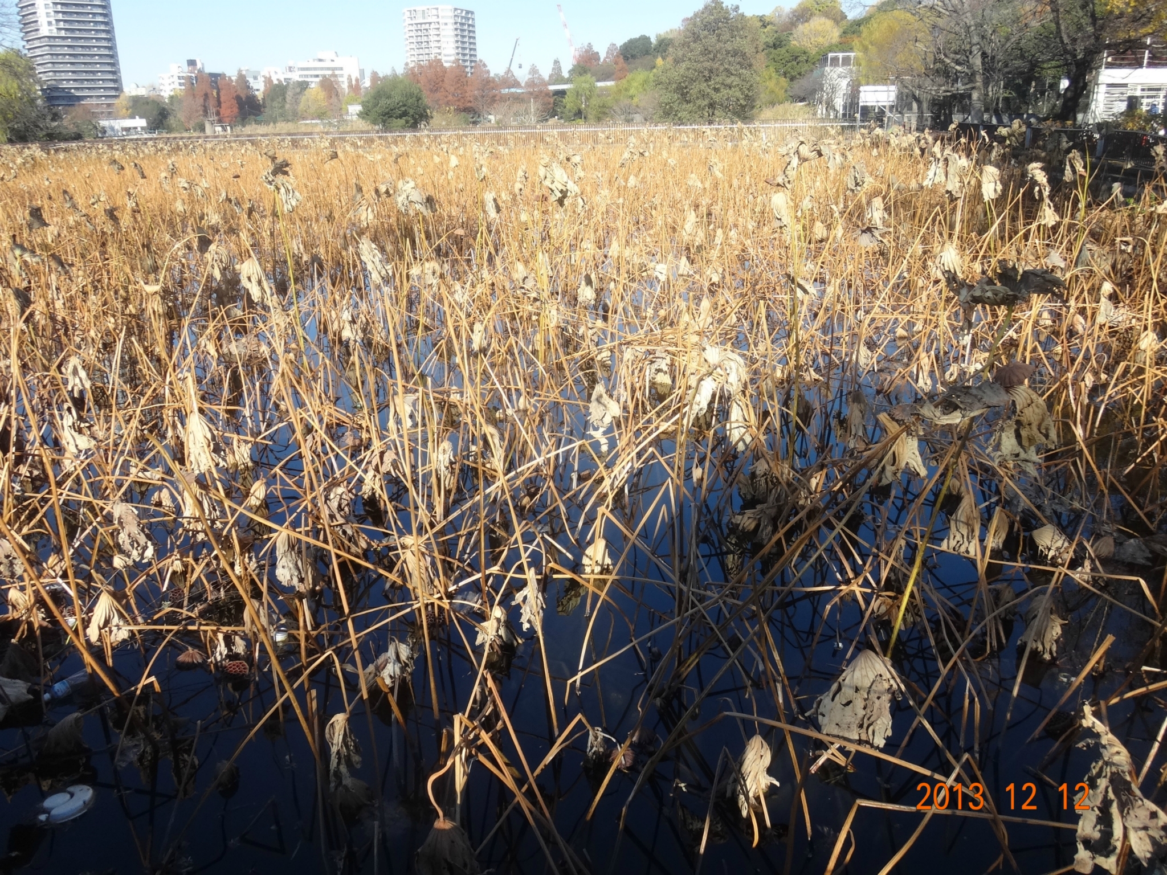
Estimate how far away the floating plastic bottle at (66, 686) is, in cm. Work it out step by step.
Endpoints: (43, 698), (89, 675)
True size ~ 12.0 cm
Apparent size = sqrt((89 - 43)**2 + (698 - 675)**2) = 51 px
Focal length ~ 740 px
Depth = focal length * true size / apparent size = 740 * 12.0 / 51 = 174.1 cm
